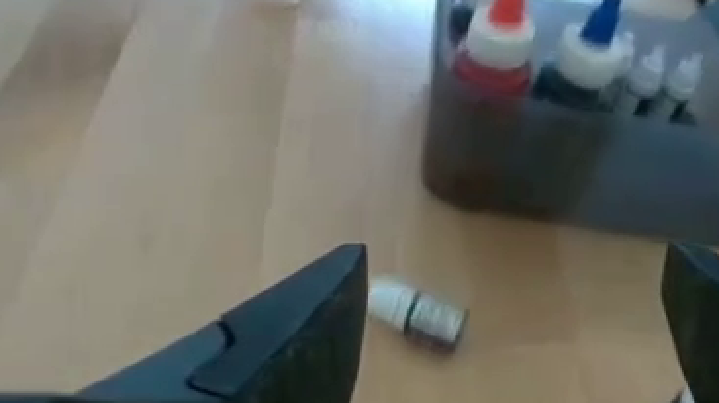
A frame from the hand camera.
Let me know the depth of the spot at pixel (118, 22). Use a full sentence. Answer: Relative to the camera, the spot at pixel (118, 22) sits at a depth of 0.388 m.
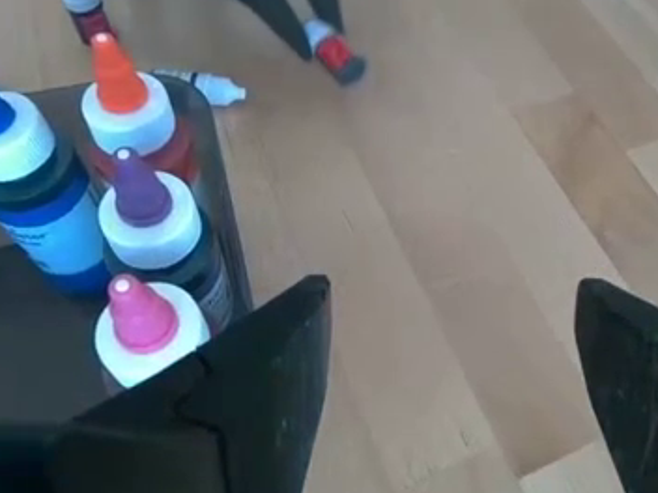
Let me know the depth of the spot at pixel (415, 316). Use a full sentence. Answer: Relative to the camera, the spot at pixel (415, 316) sits at a depth of 0.274 m.
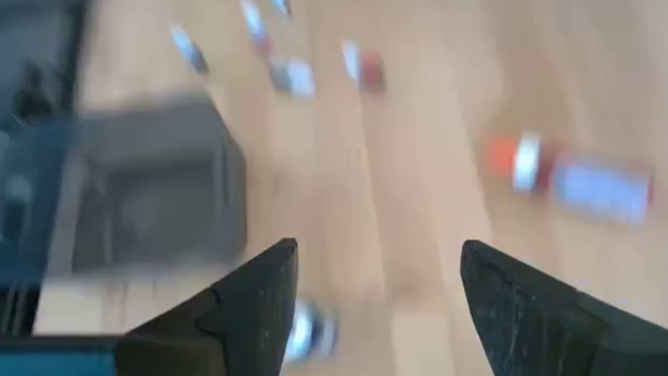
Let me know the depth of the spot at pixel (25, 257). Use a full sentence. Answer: Relative to the camera, the spot at pixel (25, 257) sits at a depth of 0.363 m.
